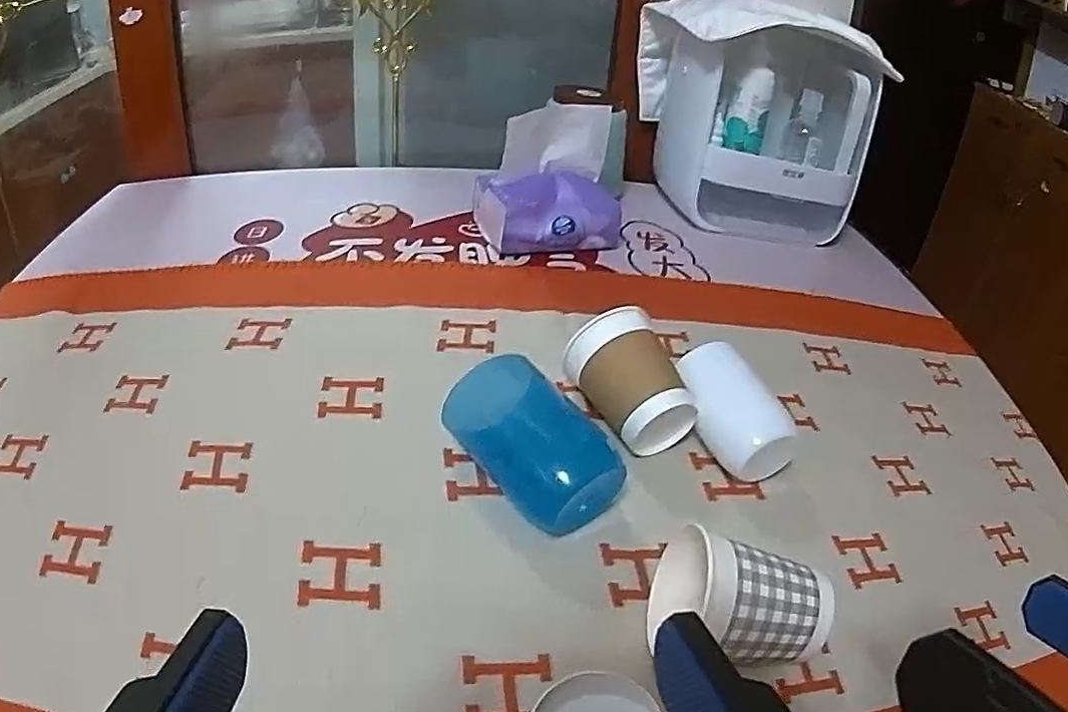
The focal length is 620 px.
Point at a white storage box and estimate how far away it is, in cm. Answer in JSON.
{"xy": [705, 47], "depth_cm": 55.5}
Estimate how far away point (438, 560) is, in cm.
35.5
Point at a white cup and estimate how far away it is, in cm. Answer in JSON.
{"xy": [744, 423], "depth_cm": 38.0}
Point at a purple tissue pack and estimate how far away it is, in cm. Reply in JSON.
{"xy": [555, 210], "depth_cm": 59.8}
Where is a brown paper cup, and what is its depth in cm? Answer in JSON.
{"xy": [616, 359], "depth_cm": 40.6}
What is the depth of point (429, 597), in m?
0.337
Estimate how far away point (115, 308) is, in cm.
53.2
